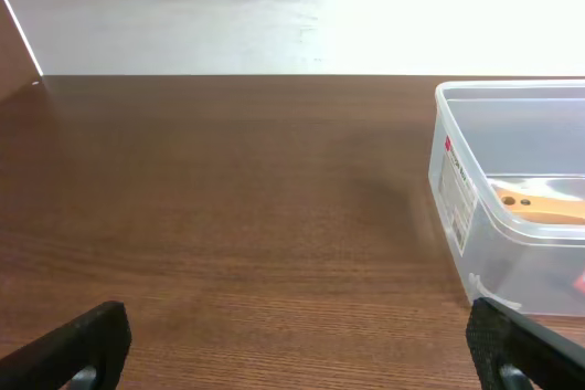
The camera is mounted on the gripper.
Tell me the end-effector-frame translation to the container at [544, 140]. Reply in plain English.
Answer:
Go 23.3 centimeters to the right, 3.4 centimeters down and 25.8 centimeters forward.
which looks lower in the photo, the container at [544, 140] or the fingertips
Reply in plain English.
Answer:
In the photo, the fingertips appear lower than the container at [544, 140].
